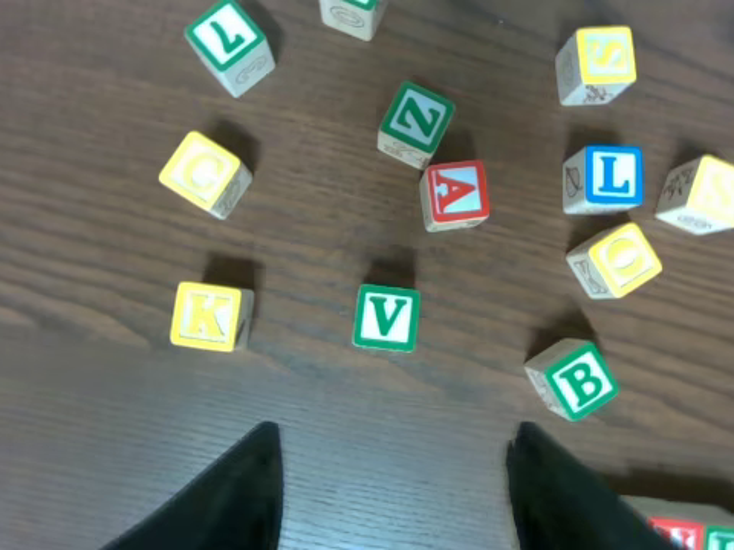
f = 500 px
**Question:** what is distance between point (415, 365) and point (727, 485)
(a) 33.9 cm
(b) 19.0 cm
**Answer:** (b)

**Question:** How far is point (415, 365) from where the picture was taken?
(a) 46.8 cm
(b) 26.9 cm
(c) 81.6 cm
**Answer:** (b)

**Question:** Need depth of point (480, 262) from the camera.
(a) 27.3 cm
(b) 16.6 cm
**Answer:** (a)

